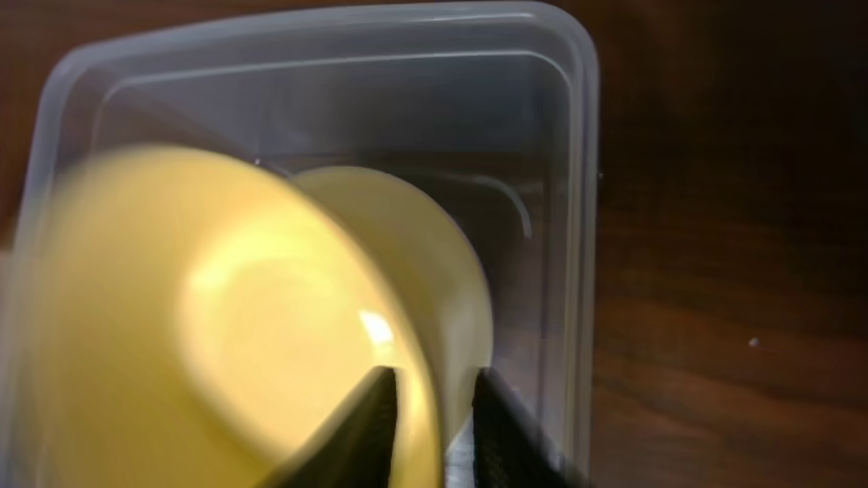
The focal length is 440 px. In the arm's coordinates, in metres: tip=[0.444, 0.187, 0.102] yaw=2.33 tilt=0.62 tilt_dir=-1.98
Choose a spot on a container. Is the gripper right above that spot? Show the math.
Container: pixel (438, 94)
Where the gripper would land: (496, 352)
Gap right in the picture ≈ -0.024 m
Gap up in the picture ≈ 0.120 m
Picture right, in the arm's axes = (cos(yaw), sin(yaw)) = (cos(2.33), sin(2.33)) = (-0.688, 0.725)
Picture up, in the arm's axes = (-sin(yaw), cos(yaw)) = (-0.725, -0.688)
Move = gap right × picture right + gap up × picture up = -0.024 × (-0.688, 0.725) + 0.120 × (-0.725, -0.688) = (-0.070, -0.100) m
Goal = tip + move = (0.444, 0.187) + (-0.070, -0.100) = (0.374, 0.087) m
Distance to move = √((-0.070)² + (-0.100)²) = 0.122 m
Lined up (within 0.02 m)? 0.122 ≥ 0.02, so no
